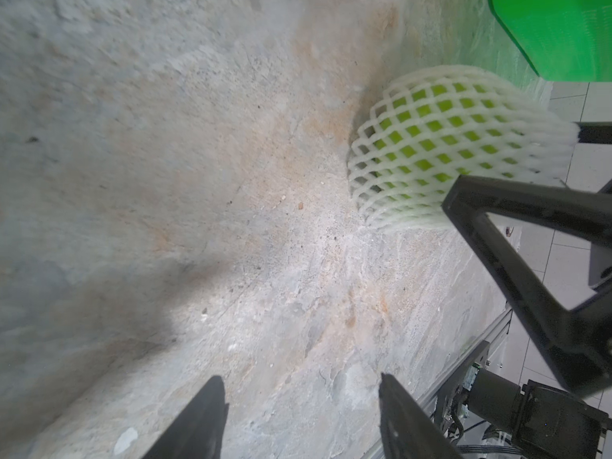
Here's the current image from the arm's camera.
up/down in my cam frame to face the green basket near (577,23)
up
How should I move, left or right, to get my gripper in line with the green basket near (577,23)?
right
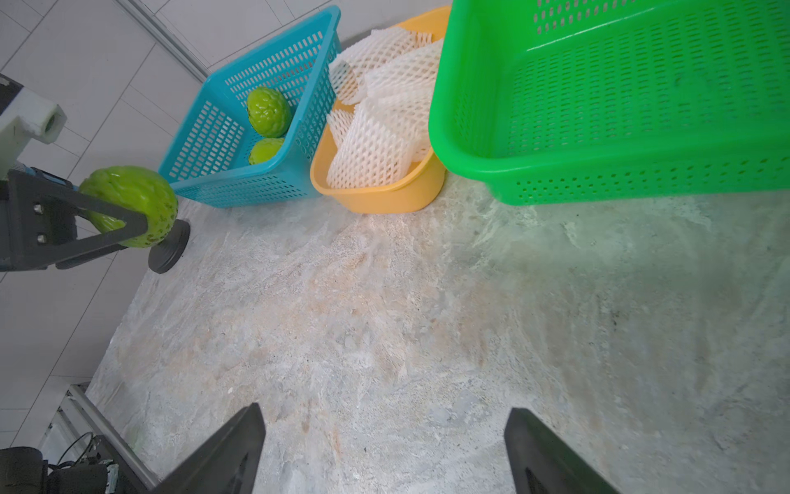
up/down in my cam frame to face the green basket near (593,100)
up
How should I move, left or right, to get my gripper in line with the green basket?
right
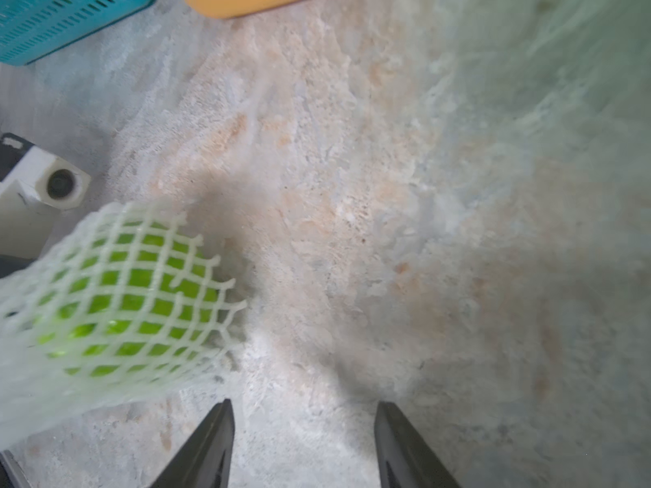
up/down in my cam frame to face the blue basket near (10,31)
up
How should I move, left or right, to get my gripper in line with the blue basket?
left
